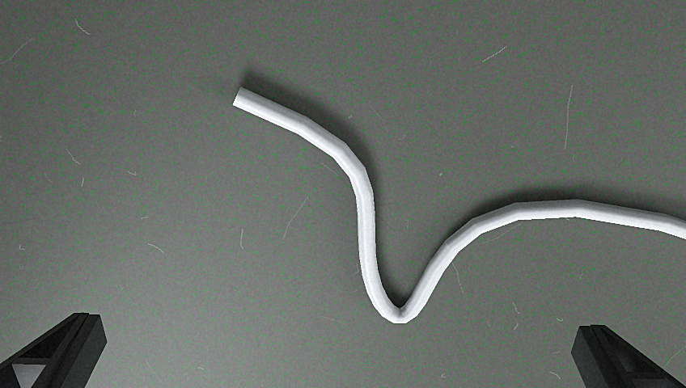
I want to know how far pixel x=576, y=23 is from pixel x=76, y=128.
[A] 7.0 inches
[B] 3.4 inches
Answer: A
Which is the far one, pixel x=76, y=128 or pixel x=684, y=309?
[A] pixel x=684, y=309
[B] pixel x=76, y=128
Answer: A
please estimate depth for pixel x=436, y=6
[A] 4.9 inches
[B] 7.5 inches
[C] 3.3 inches
[D] 11.3 inches
Answer: B
I want to know how far pixel x=576, y=23 is from the camera.
[A] 5.0 inches
[B] 7.6 inches
Answer: B
Give the 3D distance separating pixel x=440, y=342 and pixel x=477, y=287.
[A] 1.3 inches
[B] 2.6 inches
Answer: A
